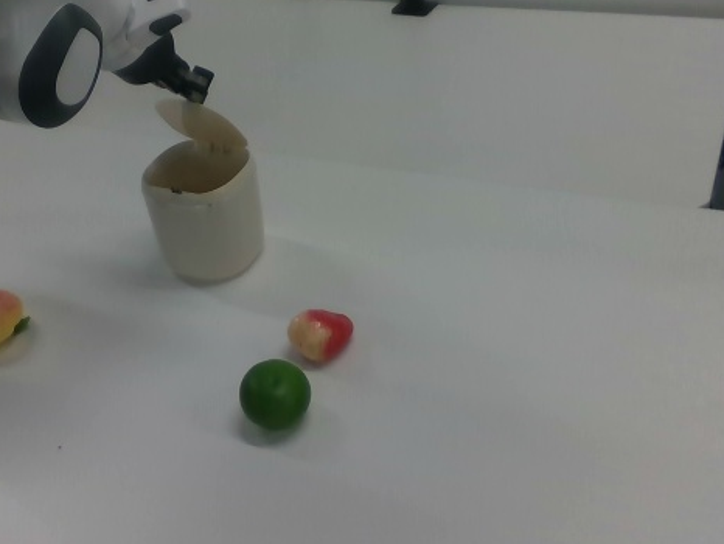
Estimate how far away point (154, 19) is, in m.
0.919
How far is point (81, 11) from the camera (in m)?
0.852
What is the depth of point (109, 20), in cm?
89.6
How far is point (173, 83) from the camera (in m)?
1.053
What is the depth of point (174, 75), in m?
1.014
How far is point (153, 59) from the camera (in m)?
0.977
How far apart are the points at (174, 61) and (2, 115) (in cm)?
21.9
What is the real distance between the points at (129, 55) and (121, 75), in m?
0.052
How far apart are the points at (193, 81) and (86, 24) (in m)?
0.200
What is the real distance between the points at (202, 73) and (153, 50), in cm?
7.5
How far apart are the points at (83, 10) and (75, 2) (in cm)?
1.2
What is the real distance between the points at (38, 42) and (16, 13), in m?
0.030
